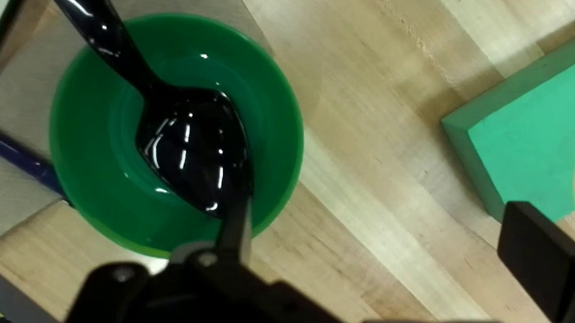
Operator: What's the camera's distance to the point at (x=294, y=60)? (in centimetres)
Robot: Around 26.9 centimetres.
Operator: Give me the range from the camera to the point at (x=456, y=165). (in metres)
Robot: 0.287 metres from the camera.
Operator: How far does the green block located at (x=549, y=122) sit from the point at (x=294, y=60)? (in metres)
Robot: approx 0.143 metres
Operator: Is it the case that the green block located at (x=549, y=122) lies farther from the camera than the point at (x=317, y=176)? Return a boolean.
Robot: false
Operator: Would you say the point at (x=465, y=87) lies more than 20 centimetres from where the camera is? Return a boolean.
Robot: true
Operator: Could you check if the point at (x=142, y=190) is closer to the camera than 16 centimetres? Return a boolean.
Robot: false
